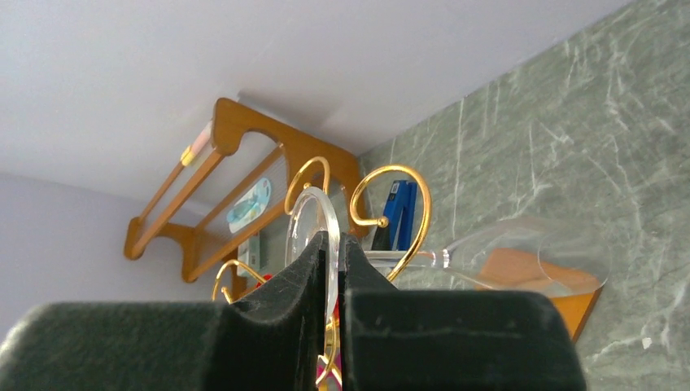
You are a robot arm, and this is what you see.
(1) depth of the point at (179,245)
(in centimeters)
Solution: approximately 90.8 centimeters
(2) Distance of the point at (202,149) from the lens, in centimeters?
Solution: approximately 60.3 centimeters
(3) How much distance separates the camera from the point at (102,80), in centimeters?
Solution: approximately 54.9 centimeters
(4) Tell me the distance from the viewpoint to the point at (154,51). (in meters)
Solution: approximately 0.502 meters
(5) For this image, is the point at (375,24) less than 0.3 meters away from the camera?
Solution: no
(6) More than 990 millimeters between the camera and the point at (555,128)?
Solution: no
